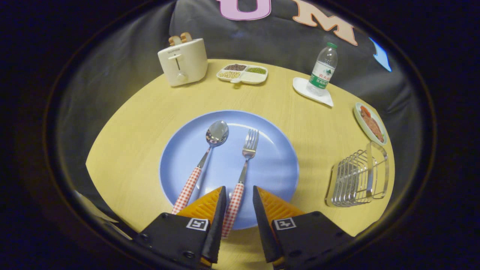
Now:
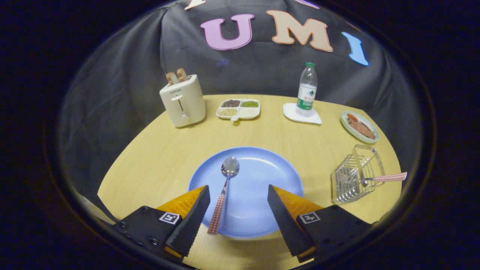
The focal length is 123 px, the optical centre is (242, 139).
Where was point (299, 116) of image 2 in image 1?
[309, 93]
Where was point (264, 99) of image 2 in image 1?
[274, 68]
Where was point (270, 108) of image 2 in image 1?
[279, 77]
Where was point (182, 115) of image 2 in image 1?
[178, 74]
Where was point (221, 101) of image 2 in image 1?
[226, 64]
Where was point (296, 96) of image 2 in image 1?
[310, 72]
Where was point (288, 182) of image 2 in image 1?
[282, 162]
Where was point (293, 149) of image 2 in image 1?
[296, 125]
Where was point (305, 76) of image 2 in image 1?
[324, 54]
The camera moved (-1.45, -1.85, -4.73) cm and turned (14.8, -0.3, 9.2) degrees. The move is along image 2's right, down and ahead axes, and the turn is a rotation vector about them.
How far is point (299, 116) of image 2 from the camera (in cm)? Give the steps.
Same point in image 1: (309, 93)
Lens distortion: too large to triangulate
Depth by eye ≈ 41.3 cm
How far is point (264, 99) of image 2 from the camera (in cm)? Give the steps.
Same point in image 1: (274, 68)
Lens distortion: too large to triangulate
Depth by eye ≈ 55.4 cm
